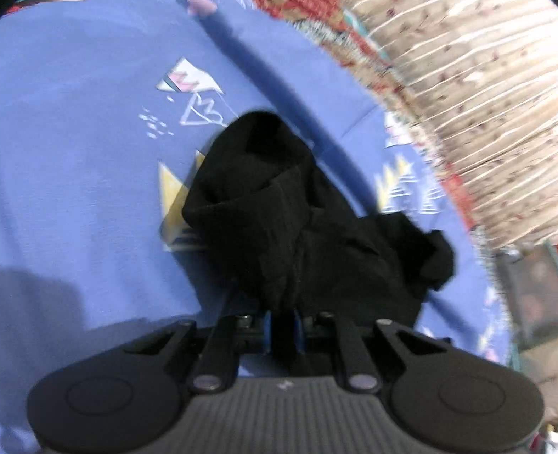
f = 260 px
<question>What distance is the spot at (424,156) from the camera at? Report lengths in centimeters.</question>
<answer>52.2 centimeters.</answer>
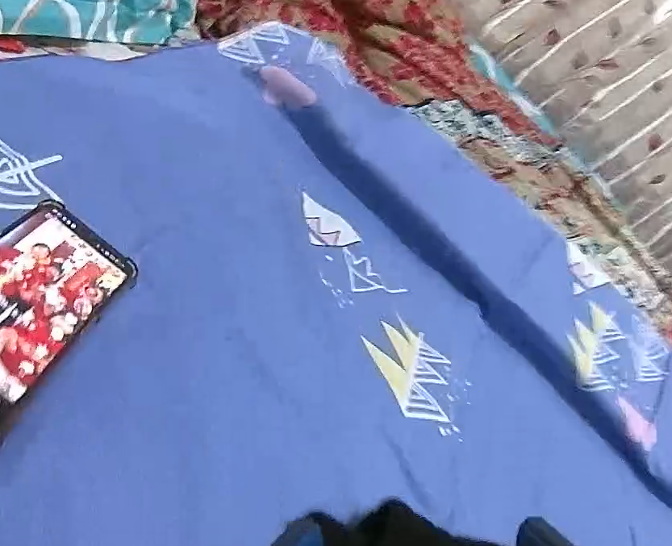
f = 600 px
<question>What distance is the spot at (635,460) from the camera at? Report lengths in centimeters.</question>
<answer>63.7 centimeters.</answer>
